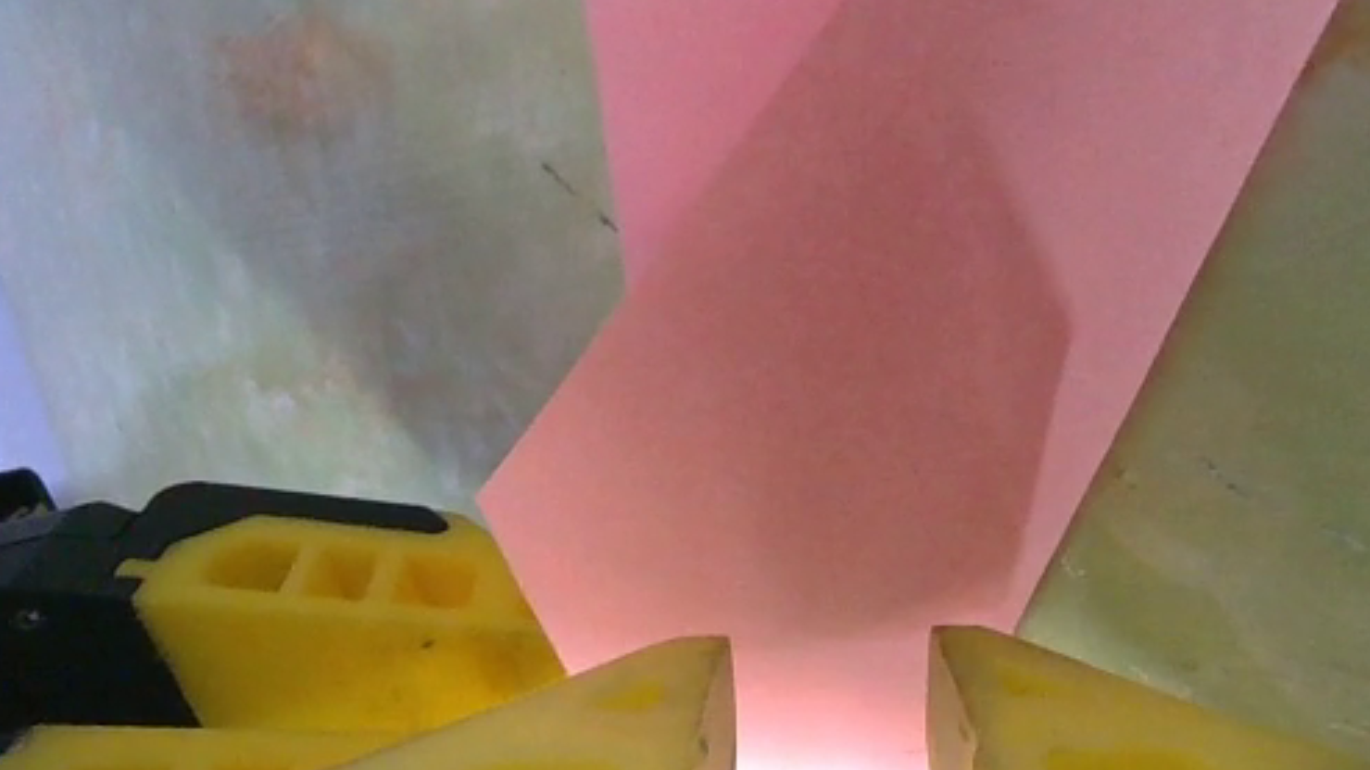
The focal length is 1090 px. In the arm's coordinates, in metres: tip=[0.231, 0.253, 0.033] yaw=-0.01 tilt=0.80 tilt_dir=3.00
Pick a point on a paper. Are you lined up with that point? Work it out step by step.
Paper: at (843, 412)
Spot straight below the gripper: (981, 577)
Offset right in the picture: about -0.018 m
Offset up in the picture: about 0.013 m
Picture right, in the arm's axes = (cos(yaw), sin(yaw)) = (cos(-0.01), sin(-0.01)) = (1.000, -0.010)
Picture up, in the arm's axes = (-sin(yaw), cos(yaw)) = (0.010, 1.000)
Move = offset right * picture right + offset up * picture up = -0.018 * (1.000, -0.010) + 0.013 * (0.010, 1.000) = (-0.018, 0.013) m
Target = tip + move = (0.231, 0.253) + (-0.018, 0.013) = (0.213, 0.266) m
Length of the move = sqrt((-0.018)^2 + 0.013^2) = 0.022 m
Lined up (within 0.02 m)? 0.022 >= 0.02, so no
